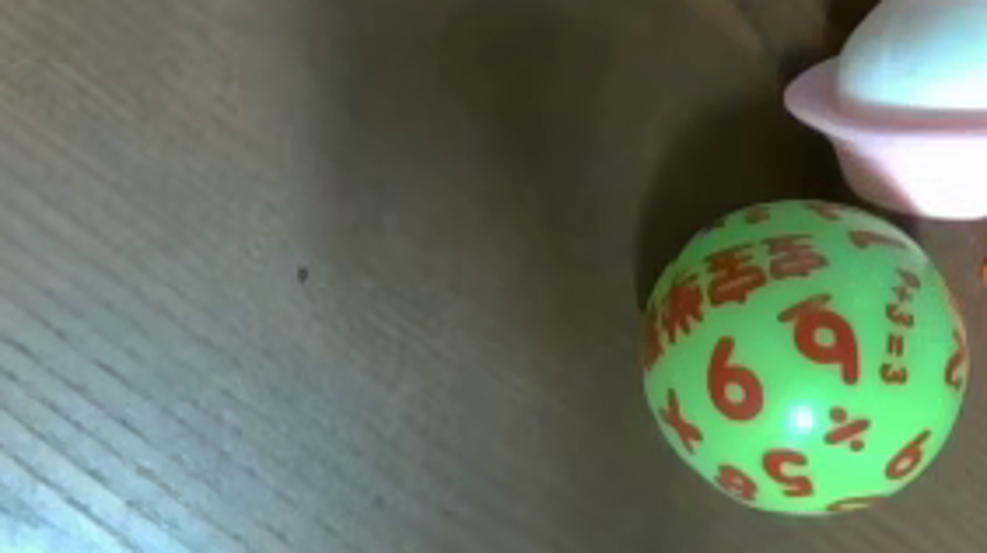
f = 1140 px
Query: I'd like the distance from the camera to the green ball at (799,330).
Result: 21.1 centimeters
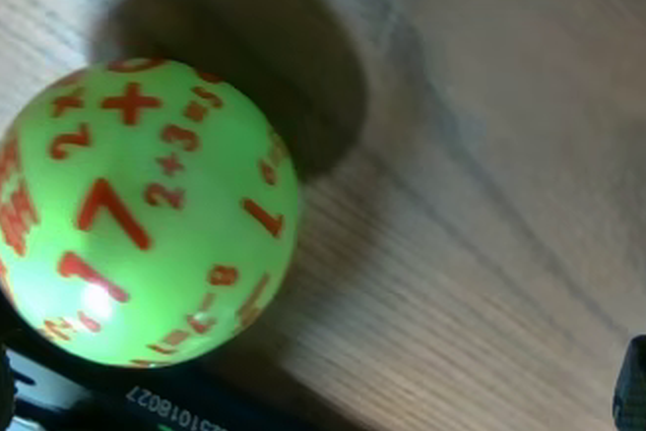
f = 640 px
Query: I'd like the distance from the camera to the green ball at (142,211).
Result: 11.5 centimeters
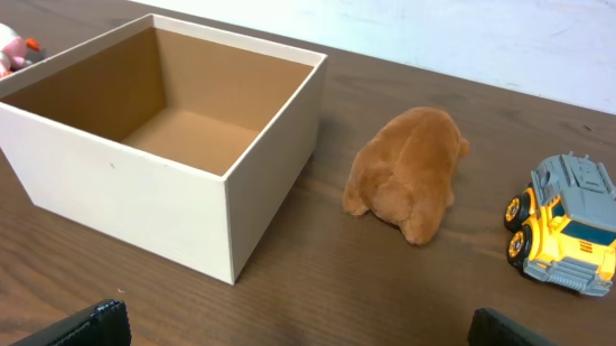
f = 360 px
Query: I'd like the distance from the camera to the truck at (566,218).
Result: 25.5 centimeters
